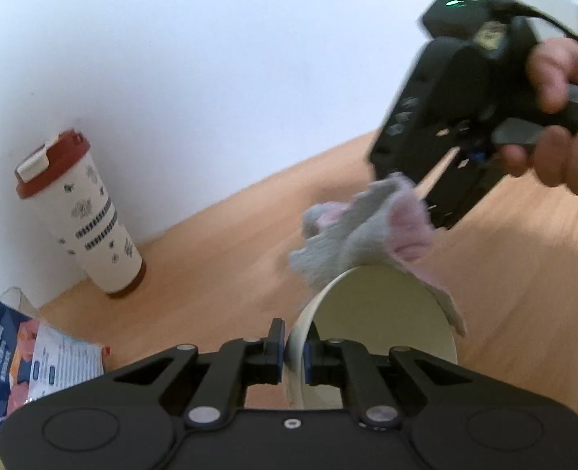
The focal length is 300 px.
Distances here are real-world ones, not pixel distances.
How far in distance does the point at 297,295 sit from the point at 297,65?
0.29 meters

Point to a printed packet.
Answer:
[30, 360]

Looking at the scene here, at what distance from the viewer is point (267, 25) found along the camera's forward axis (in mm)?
305

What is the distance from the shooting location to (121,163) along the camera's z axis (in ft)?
1.01

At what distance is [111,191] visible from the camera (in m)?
0.32

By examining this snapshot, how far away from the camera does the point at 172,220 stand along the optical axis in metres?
0.38

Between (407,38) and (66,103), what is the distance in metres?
0.50

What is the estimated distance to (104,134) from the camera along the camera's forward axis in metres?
0.28

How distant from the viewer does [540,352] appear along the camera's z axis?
6.96 inches

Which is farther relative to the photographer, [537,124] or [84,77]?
[84,77]

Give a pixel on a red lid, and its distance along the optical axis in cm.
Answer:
[64, 159], 20.6 cm

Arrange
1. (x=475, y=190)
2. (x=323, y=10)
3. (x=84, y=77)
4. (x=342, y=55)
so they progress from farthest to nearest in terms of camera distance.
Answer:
(x=342, y=55)
(x=323, y=10)
(x=84, y=77)
(x=475, y=190)

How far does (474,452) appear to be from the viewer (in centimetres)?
3.8

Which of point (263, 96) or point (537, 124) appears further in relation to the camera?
point (263, 96)

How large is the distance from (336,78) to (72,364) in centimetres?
46.6

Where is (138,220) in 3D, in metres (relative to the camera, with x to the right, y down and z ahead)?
(-0.194, -0.021, 0.356)

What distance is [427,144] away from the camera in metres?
0.13

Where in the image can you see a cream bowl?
[379,319]

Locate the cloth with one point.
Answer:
(359, 233)

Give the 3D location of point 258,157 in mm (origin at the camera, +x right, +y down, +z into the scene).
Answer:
(-42, -106, 402)

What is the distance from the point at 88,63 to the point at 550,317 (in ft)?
1.71
